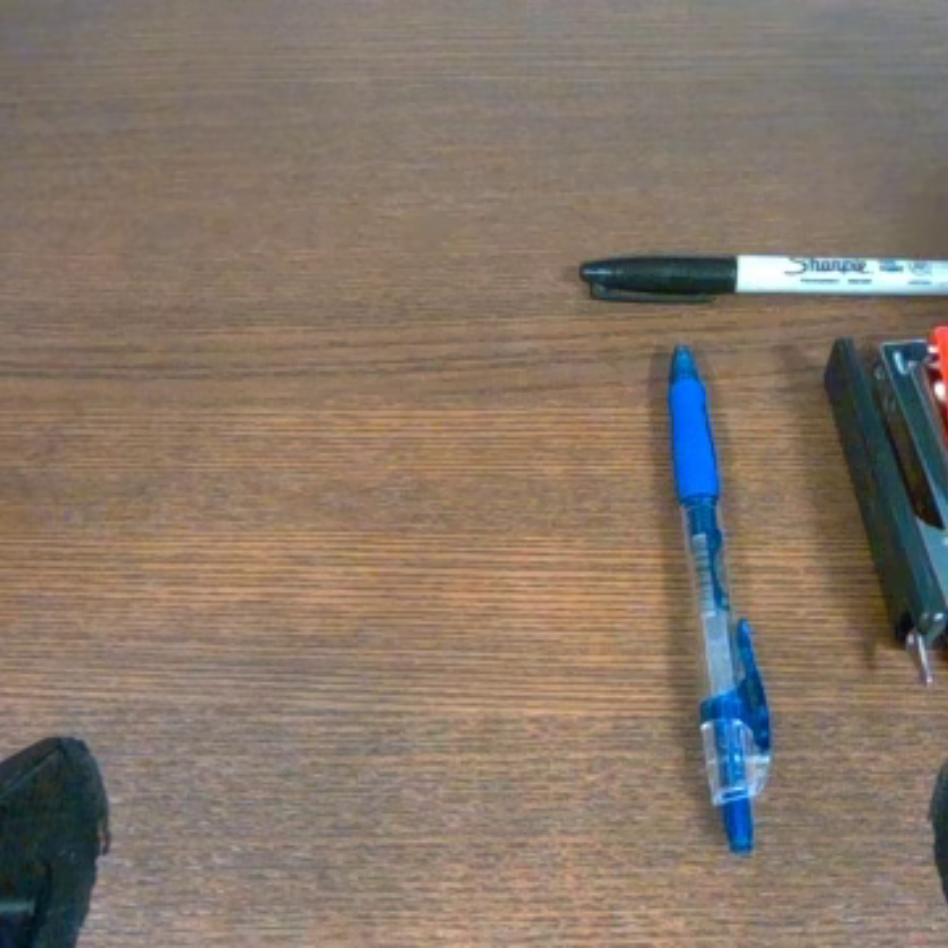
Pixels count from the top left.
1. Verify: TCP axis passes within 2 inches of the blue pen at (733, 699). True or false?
False.
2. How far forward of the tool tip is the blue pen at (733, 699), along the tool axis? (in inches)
3.4 inches.
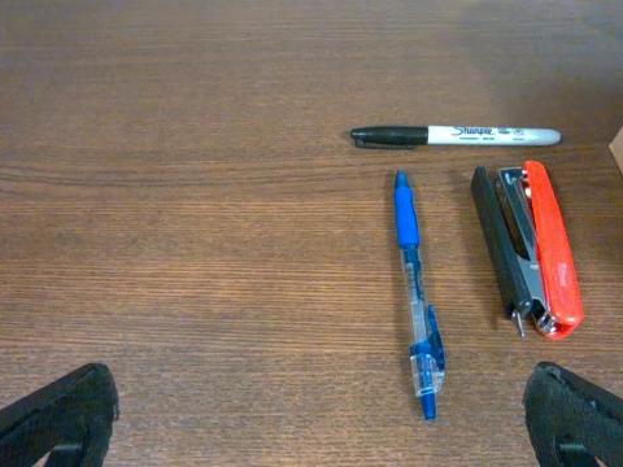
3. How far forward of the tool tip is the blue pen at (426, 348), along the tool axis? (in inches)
3.3 inches.
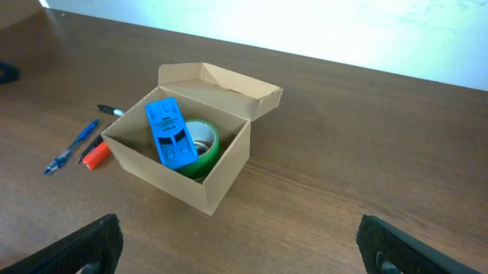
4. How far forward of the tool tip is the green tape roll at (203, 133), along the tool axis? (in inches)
12.7 inches.
